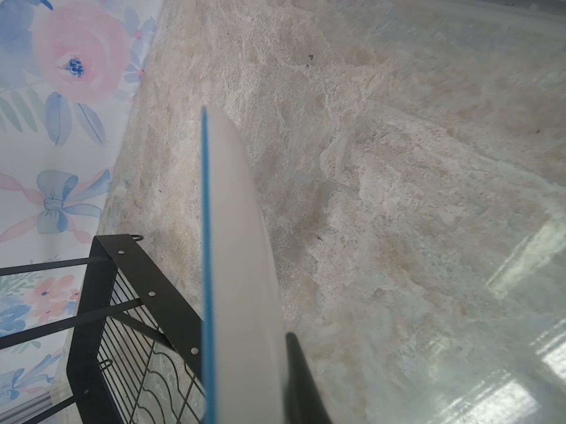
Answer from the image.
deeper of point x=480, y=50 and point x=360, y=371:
point x=360, y=371
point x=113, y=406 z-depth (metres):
0.40
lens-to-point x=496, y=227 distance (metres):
0.18
